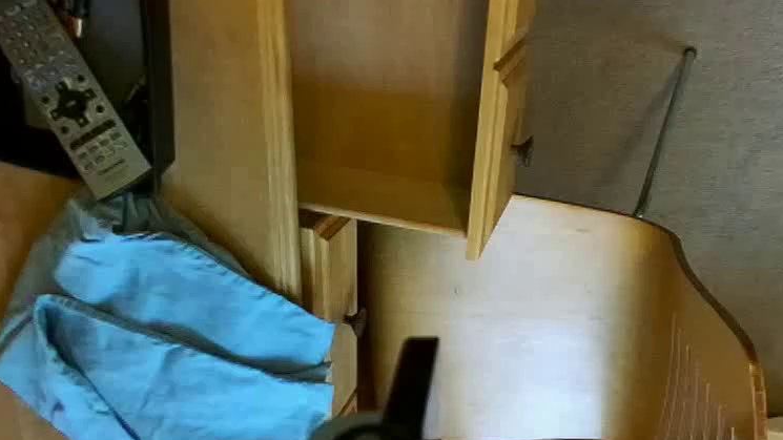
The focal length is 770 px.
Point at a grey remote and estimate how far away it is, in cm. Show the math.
Pixel: (12, 5)
Opposite edges: (32, 98), (87, 64)
Span in the image = sqrt((87 - 32)^2 + (98 - 64)^2) = 65 px
Physical span: about 4.9 cm
Depth = focal length * physical span / span in the image = 770 * 4.9 / 65 = 58.0 cm
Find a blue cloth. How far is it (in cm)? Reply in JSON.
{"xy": [161, 357], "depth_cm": 72.3}
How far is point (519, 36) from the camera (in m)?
0.67
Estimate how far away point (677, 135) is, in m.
1.38
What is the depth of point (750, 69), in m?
1.31
